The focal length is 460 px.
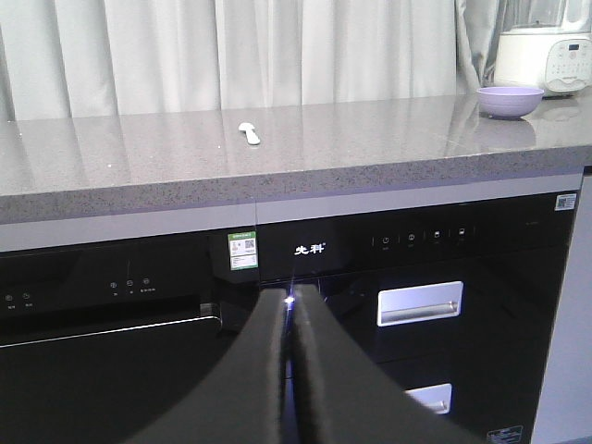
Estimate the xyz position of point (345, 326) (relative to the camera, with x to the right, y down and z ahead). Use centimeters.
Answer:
(10.7, 22.4, 84.1)

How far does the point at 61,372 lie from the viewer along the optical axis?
0.751 meters

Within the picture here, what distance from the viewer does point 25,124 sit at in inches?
45.29

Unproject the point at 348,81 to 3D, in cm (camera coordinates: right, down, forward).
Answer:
(17.8, -34.9, 132.9)

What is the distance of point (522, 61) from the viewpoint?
1231 millimetres

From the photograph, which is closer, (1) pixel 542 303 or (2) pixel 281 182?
(2) pixel 281 182

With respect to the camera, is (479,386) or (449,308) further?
(479,386)

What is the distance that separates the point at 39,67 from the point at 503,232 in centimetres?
113.7

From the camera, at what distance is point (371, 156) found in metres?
0.766

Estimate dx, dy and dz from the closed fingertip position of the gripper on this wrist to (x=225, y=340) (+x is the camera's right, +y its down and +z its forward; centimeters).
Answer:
(-10.5, 20.7, 67.6)

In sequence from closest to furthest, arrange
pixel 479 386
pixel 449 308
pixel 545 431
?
pixel 449 308
pixel 479 386
pixel 545 431

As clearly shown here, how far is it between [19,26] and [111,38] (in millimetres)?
213

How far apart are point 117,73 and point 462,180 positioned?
90.0 cm

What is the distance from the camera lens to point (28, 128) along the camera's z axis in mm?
1094

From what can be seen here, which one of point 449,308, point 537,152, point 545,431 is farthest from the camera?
point 545,431

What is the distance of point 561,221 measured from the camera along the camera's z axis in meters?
0.848

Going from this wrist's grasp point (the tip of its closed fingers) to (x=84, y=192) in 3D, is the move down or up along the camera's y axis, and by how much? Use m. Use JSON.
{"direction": "up", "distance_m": 0.045}

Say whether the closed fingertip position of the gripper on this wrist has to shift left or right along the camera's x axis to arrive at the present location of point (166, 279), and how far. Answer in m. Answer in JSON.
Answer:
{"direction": "left", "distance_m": 0.193}

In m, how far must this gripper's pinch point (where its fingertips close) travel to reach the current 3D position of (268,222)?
0.621

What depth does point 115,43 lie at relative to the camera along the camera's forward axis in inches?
46.28

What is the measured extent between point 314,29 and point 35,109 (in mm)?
761

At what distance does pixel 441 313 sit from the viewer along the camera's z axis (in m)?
0.872

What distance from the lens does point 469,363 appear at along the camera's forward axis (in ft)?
3.055

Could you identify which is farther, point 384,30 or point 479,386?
point 384,30

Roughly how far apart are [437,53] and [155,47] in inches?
31.01

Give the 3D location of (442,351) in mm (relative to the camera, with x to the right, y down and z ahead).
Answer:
(304, 288, 906)

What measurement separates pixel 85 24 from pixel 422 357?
1.095 metres
